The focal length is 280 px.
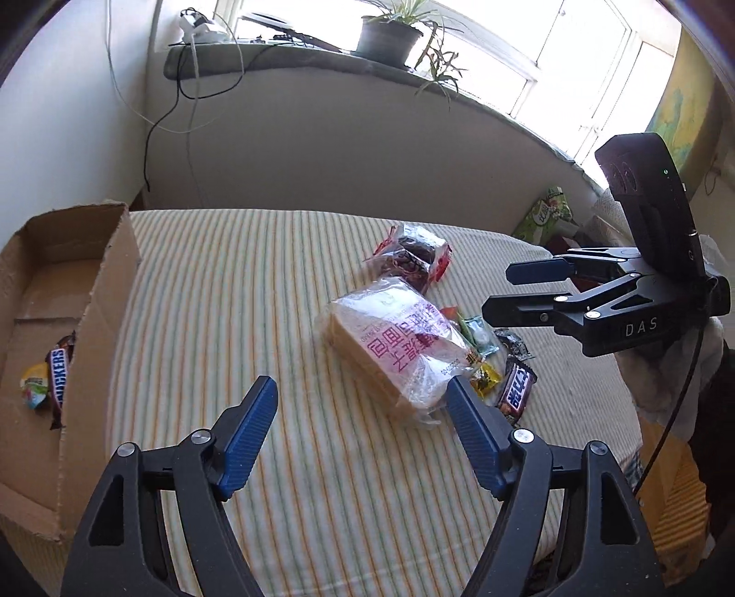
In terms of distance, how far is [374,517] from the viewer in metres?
0.143

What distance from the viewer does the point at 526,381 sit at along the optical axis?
0.227 metres

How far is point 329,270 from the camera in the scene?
27.0cm

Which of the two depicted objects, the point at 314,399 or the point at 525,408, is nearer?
the point at 314,399

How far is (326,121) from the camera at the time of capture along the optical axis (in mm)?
499

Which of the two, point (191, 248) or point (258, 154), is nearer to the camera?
point (191, 248)

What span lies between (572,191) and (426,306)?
1.037 m

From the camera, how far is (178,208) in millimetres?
531

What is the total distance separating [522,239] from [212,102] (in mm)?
1036

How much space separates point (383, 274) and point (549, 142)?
0.861 metres

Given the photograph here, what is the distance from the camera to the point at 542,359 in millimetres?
278

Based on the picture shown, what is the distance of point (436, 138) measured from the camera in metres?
0.585

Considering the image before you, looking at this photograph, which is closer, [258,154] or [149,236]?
[149,236]

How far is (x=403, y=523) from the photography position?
144 mm

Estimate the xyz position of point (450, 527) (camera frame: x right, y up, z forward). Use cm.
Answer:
(6.3, -15.7, 14.7)

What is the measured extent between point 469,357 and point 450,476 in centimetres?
9.2

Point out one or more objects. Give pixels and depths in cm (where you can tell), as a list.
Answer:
- bagged toast loaf [395, 349]: 18.7 cm
- small jelly cup [33, 385]
- green packet [547, 216]: 78.7 cm
- cardboard box [59, 349]

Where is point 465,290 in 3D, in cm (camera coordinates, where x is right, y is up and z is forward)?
(12.0, 1.7, 31.2)
